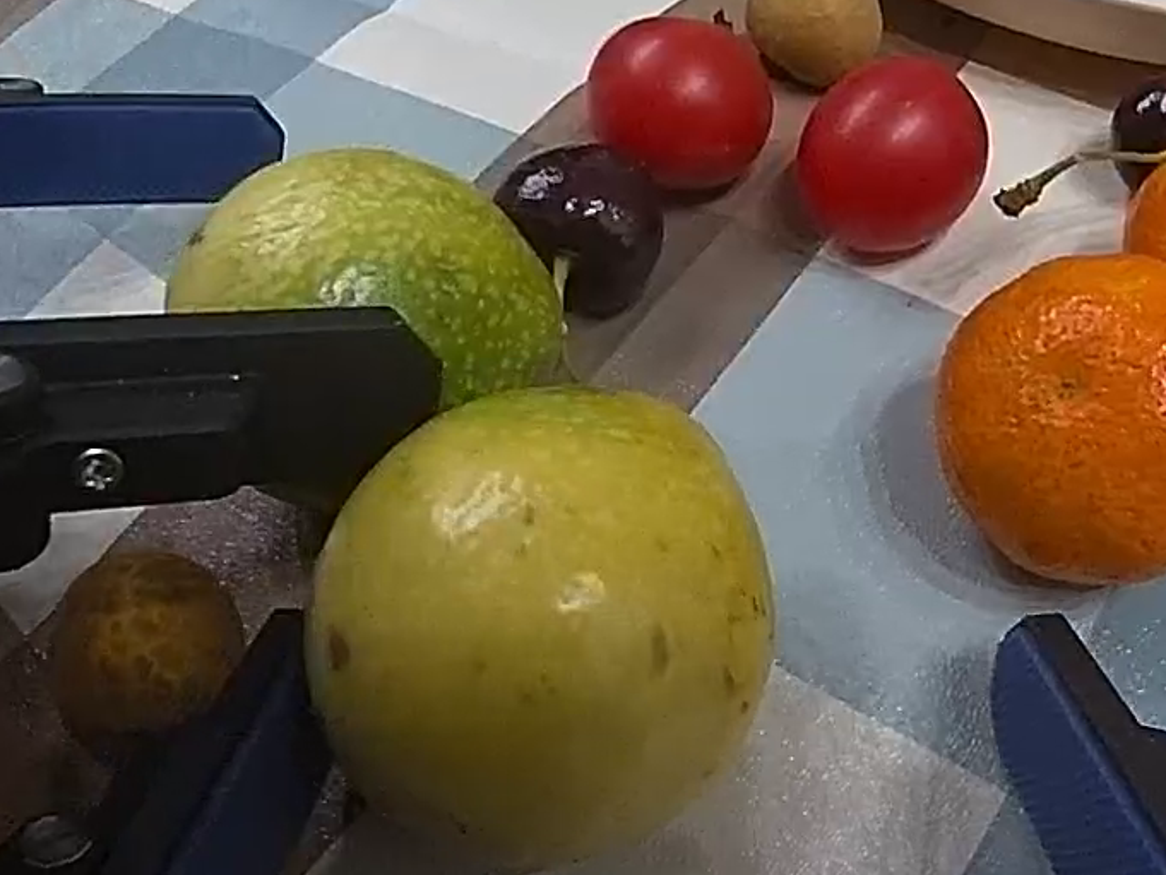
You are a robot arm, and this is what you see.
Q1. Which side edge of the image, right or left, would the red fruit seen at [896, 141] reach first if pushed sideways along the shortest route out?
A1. right

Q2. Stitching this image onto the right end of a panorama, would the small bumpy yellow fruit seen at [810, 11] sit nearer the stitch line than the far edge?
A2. no

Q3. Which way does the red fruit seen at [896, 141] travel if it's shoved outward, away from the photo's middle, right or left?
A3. right

